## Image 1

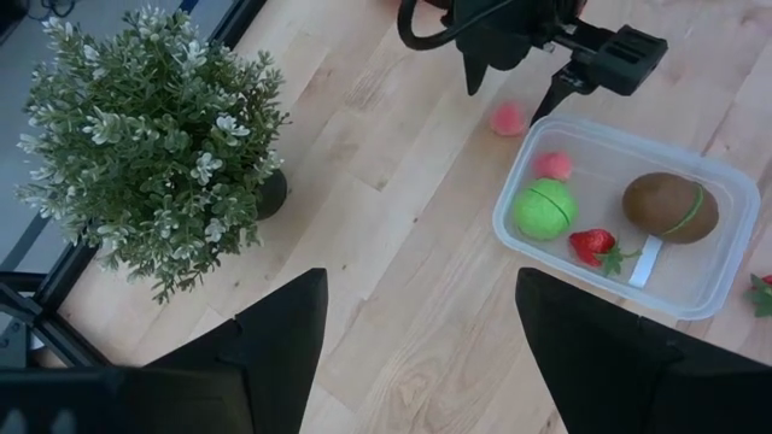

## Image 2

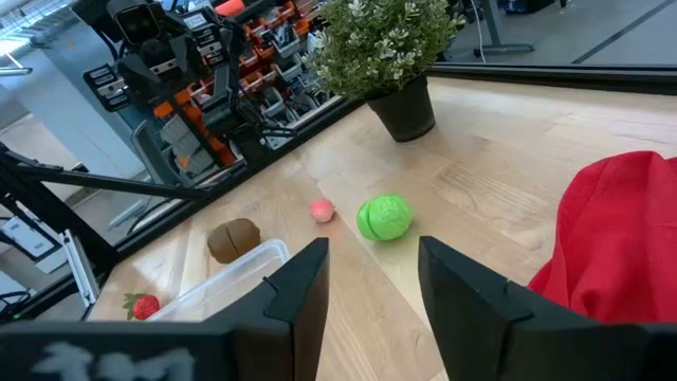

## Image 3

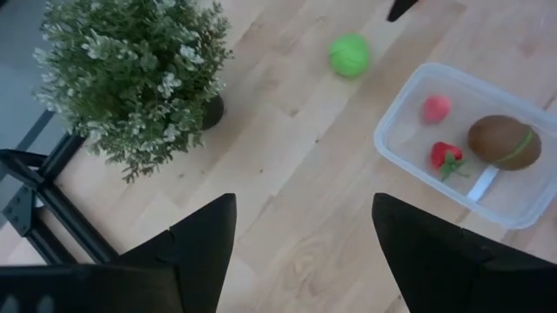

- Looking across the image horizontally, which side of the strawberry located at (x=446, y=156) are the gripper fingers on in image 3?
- Left.
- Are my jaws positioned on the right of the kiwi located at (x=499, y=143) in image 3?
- Nope.
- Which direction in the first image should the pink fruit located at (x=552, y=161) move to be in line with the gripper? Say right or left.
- Left.
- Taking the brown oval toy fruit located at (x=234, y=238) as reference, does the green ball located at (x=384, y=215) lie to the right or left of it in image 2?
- Right.
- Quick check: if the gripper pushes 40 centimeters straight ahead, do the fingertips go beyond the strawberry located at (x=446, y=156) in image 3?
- Yep.
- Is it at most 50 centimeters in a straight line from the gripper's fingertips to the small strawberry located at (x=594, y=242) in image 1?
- Yep.
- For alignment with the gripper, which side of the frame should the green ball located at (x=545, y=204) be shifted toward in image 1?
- Left.
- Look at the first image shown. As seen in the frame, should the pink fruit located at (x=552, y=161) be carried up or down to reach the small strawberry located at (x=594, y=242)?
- Down.
